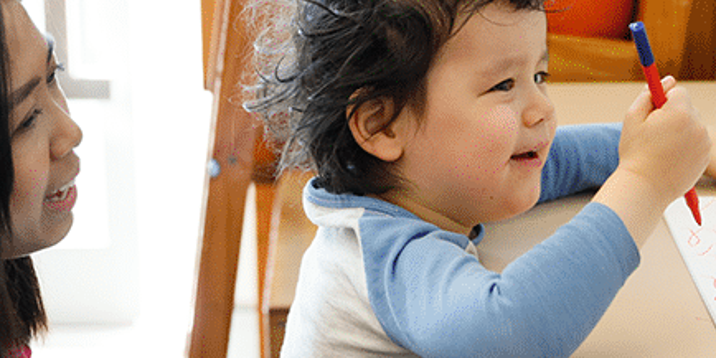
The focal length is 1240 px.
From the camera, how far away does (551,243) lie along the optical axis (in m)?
0.73

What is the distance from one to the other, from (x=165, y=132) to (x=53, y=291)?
1.38ft

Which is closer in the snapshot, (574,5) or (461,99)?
(461,99)

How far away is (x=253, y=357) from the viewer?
7.50ft

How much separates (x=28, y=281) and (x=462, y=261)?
426 millimetres

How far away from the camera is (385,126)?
841mm

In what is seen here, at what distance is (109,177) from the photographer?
2.41 meters

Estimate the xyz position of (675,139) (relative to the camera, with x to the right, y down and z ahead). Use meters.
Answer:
(0.20, -0.02, 0.78)

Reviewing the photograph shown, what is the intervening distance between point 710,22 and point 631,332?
88cm

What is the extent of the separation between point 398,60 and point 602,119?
50 cm

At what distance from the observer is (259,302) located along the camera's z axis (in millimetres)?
1737

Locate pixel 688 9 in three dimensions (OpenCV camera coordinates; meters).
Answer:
(0.40, -0.21, 1.51)

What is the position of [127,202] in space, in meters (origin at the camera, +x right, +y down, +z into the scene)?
(-0.45, 0.05, 2.42)

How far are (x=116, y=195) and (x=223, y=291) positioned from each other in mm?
957

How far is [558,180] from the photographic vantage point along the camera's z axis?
1.03 m

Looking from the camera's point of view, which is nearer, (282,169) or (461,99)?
(461,99)

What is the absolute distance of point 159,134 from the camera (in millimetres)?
2379

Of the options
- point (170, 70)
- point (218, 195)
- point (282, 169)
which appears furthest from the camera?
point (170, 70)

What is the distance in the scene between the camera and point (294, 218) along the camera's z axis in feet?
5.41

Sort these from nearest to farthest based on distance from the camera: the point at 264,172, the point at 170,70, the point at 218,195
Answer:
the point at 218,195 → the point at 264,172 → the point at 170,70

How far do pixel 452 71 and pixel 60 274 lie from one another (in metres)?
1.81

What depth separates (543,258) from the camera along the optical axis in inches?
28.2

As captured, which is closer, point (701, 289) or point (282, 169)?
point (701, 289)
